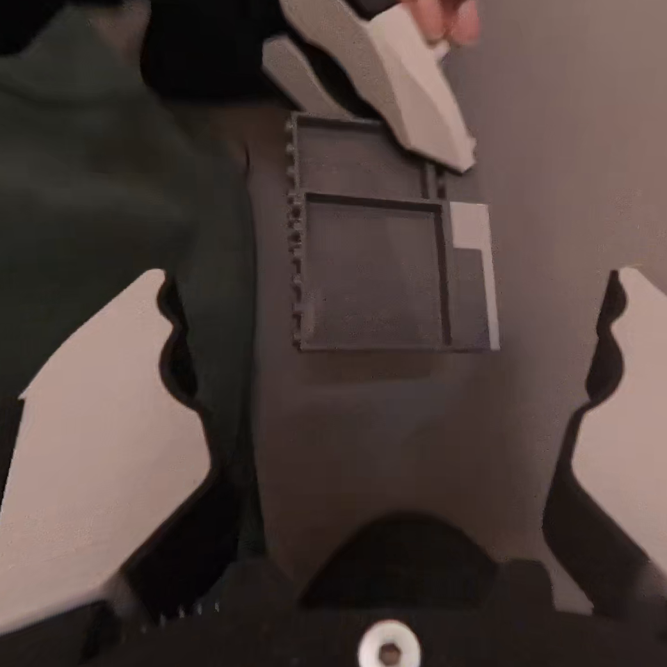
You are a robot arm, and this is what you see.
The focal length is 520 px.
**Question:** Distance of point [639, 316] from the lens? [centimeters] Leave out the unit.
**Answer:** 9.7

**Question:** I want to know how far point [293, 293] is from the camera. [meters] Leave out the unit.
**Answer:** 0.151

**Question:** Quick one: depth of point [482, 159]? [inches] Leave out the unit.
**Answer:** 9.6

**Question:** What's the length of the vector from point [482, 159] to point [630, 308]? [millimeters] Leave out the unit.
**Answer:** 167

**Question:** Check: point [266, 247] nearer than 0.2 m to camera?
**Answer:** No.

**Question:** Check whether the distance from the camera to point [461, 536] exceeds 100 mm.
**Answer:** Yes.

